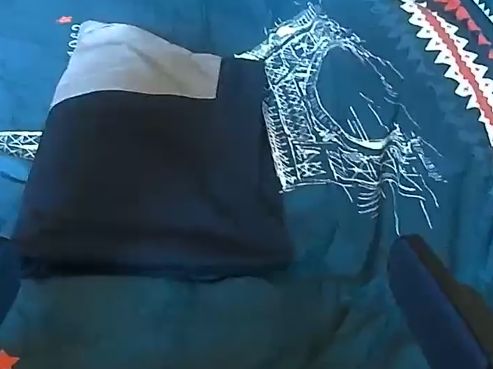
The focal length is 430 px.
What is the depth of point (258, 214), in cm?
38.7
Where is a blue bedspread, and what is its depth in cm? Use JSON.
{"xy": [464, 98], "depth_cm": 49.0}
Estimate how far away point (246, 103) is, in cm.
49.4
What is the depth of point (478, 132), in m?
0.440
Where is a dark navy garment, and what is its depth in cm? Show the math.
Location: (138, 182)
Opposite edges: (23, 198), (272, 162)
Apparent size = √((272 − 23)² + (198 − 162)²) = 252 px
Physical size ≈ 26.5 cm
Distance = focal length × physical size / apparent size = 430 × 26.5 / 252 = 45.2 cm
